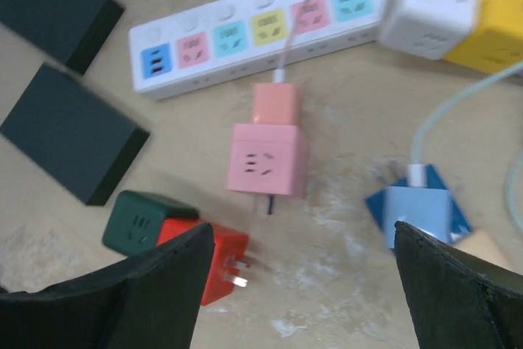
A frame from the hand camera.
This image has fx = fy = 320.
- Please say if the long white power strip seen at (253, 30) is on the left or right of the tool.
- Left.
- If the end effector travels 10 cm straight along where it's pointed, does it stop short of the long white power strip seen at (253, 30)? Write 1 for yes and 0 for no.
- 1
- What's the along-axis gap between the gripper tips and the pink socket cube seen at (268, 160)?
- 11.0 cm.
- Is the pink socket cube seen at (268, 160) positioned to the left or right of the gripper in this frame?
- Left.
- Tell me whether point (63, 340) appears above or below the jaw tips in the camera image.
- Below.
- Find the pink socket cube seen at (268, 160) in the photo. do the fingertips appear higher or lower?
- Lower.
